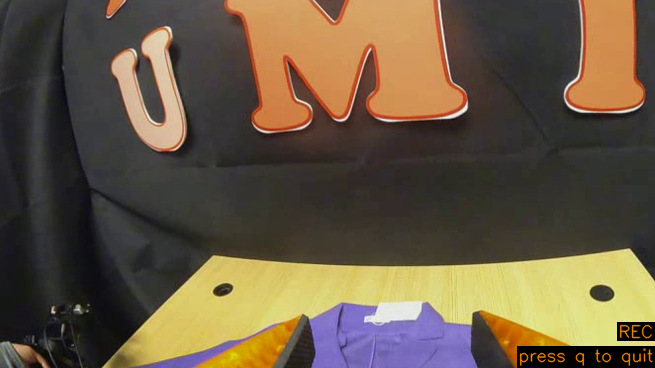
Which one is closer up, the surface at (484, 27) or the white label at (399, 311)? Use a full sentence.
Of the surface at (484, 27) and the white label at (399, 311), the camera is closer to the surface at (484, 27).
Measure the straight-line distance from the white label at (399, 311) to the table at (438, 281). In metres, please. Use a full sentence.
distance from the white label at (399, 311) to the table at (438, 281) is roughly 0.13 meters
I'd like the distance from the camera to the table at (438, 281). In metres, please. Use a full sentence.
The estimated depth of the table at (438, 281) from the camera is 0.60 meters.
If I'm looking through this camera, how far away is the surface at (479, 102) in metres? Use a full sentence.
From where the picture was taken, the surface at (479, 102) is about 0.41 meters away.
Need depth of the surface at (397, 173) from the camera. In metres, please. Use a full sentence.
Measured from the camera, the surface at (397, 173) is 0.52 meters away.
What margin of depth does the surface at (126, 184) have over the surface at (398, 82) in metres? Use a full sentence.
The range offset of the surface at (126, 184) beyond the surface at (398, 82) is 0.34 meters.
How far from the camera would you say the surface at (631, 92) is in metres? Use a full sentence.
The depth of the surface at (631, 92) is 0.29 meters.
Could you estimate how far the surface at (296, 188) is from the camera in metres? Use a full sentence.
The camera is separated from the surface at (296, 188) by 0.61 meters.
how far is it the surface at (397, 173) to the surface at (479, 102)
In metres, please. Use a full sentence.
The actual distance between the surface at (397, 173) and the surface at (479, 102) is close to 0.19 meters.
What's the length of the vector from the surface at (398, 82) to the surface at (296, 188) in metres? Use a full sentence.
A straight line from the surface at (398, 82) to the surface at (296, 188) would be 0.30 meters long.
